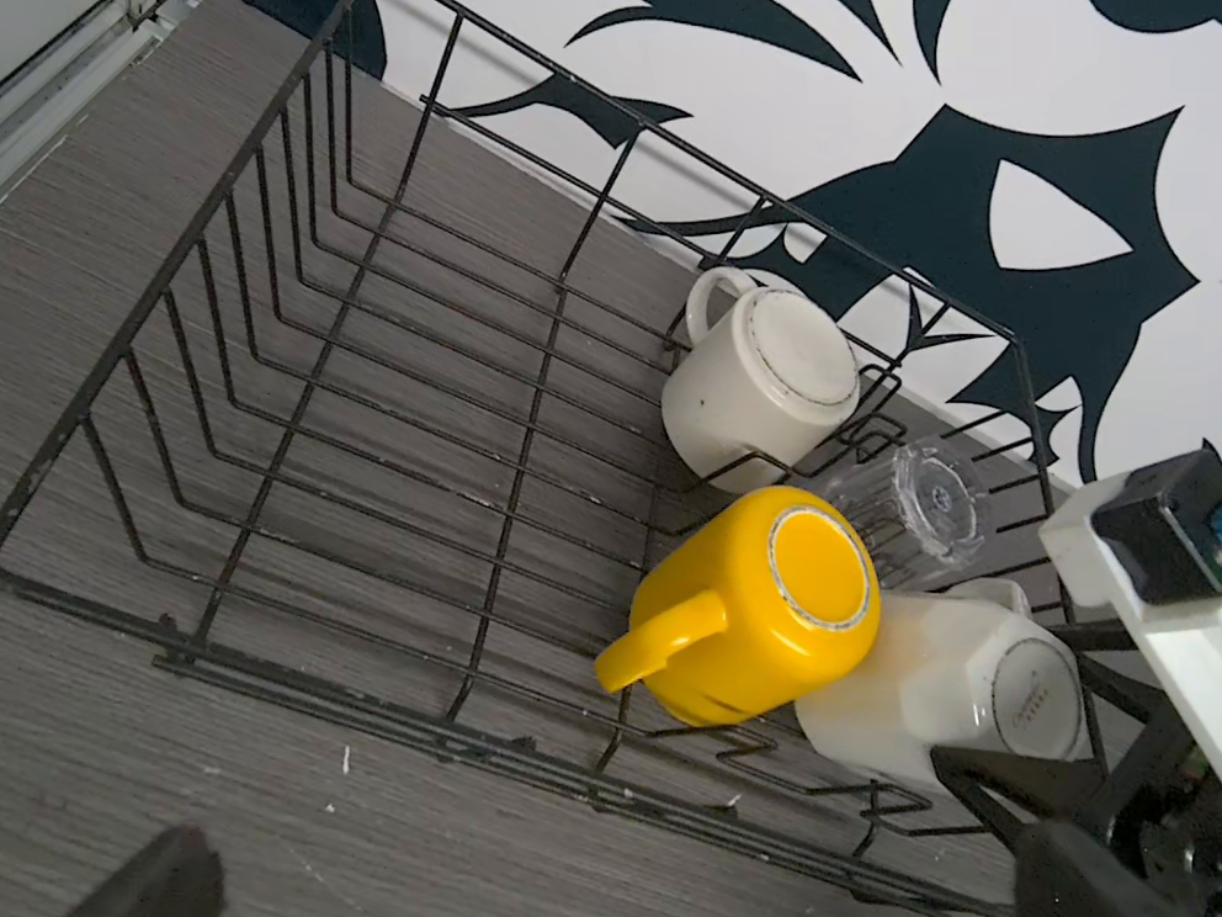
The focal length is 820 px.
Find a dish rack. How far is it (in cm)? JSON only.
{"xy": [360, 487], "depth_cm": 39.6}
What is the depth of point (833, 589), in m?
0.335
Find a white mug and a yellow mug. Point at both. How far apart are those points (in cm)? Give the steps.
White mug: at (763, 385), depth ≈ 41.7 cm
Yellow mug: at (754, 615), depth ≈ 32.1 cm
Difference across the image ≈ 9.0 cm
Depth difference = 41.7 - 32.1 = 9.6 cm
Total distance = √(difference across the image² + depth difference²) = √(9.0² + 9.6²) = 13.2 cm
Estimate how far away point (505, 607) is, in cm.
40.2
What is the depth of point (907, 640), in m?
0.356
